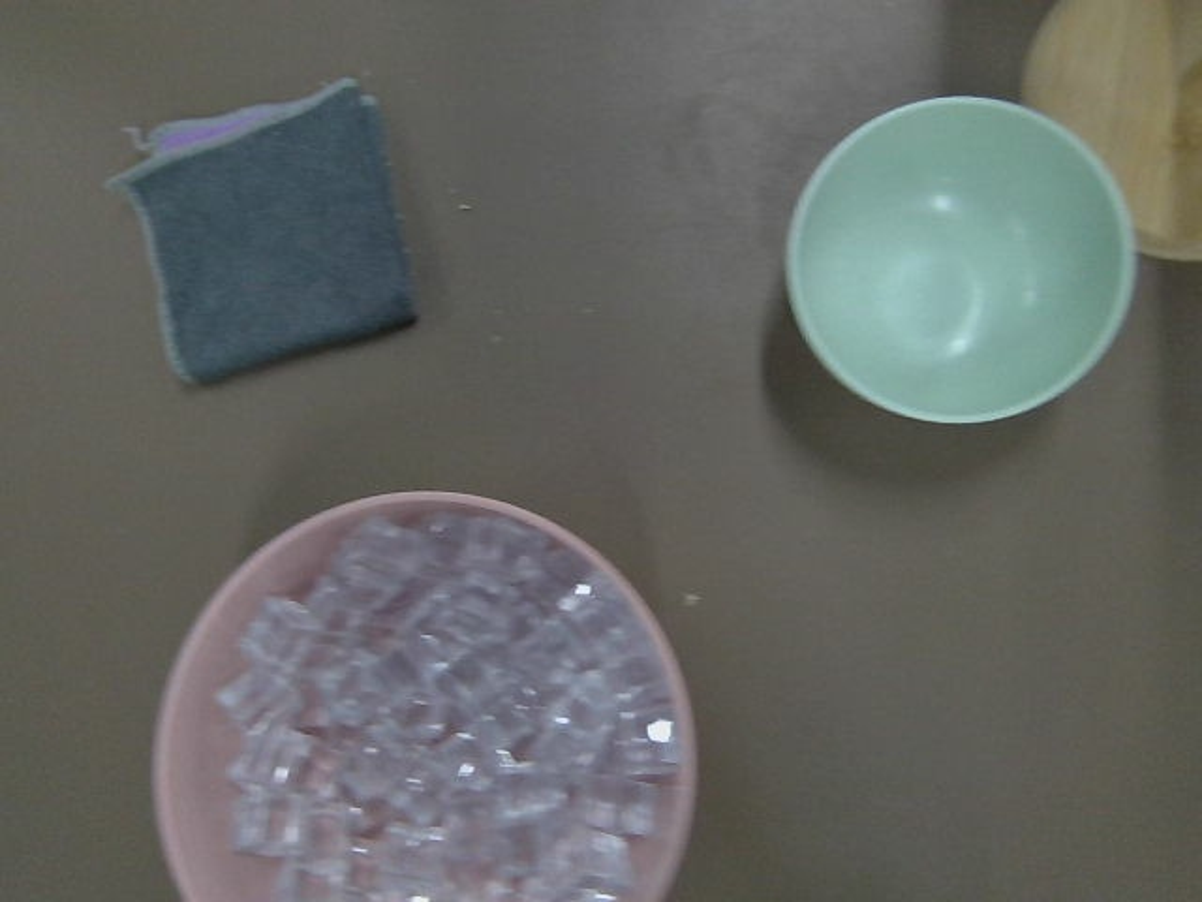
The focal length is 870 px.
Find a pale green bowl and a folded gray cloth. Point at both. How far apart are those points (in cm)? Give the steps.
Pale green bowl: pixel (962, 264), depth ~ 39.7 cm
Folded gray cloth: pixel (273, 226), depth ~ 43.1 cm
Gap in the image plane ~ 32.9 cm
Depth gap = 43.1 - 39.7 = 3.4 cm
Straight-line distance = sqrt(gap in the image plane**2 + depth gap**2) = sqrt(32.9**2 + 3.4**2) = 33.1 cm
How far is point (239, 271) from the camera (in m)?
0.428
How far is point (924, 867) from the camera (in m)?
0.384
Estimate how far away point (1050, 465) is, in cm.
39.2
